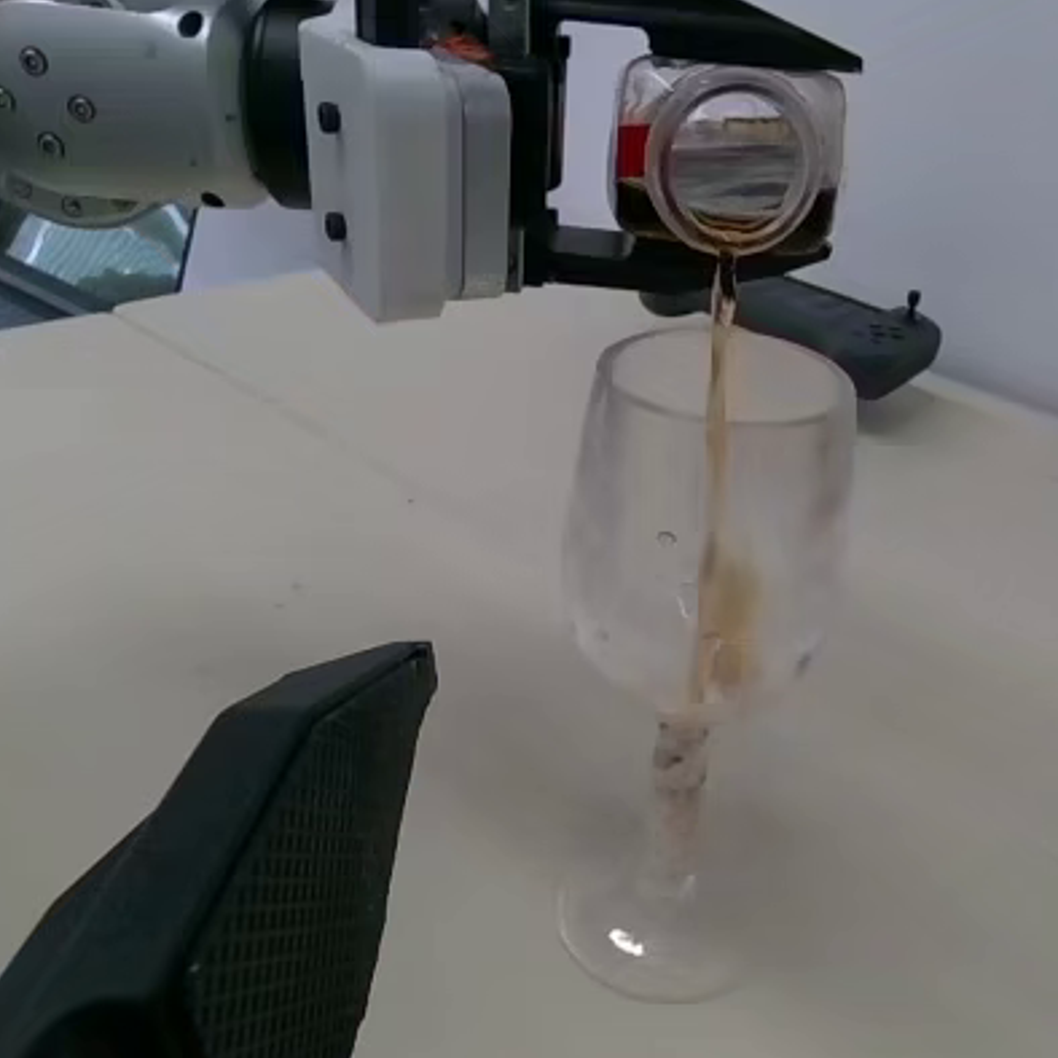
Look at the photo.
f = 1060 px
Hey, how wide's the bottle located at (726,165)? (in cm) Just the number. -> 5.2
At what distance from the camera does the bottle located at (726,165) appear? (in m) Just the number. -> 0.233
